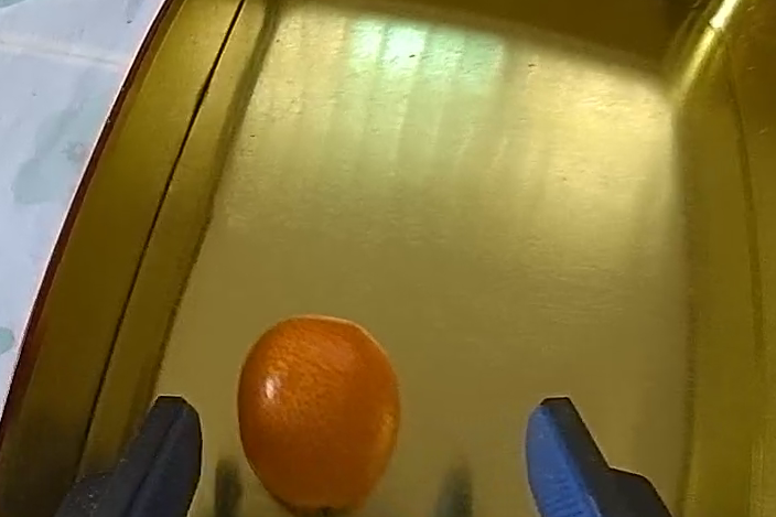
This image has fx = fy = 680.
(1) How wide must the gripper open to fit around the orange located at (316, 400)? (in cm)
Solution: about 3.2 centimeters
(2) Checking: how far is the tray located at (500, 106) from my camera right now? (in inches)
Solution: about 8.1 inches
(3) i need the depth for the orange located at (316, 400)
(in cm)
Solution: about 12.9 centimeters
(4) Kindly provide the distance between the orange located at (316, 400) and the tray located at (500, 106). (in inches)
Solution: about 4.6 inches
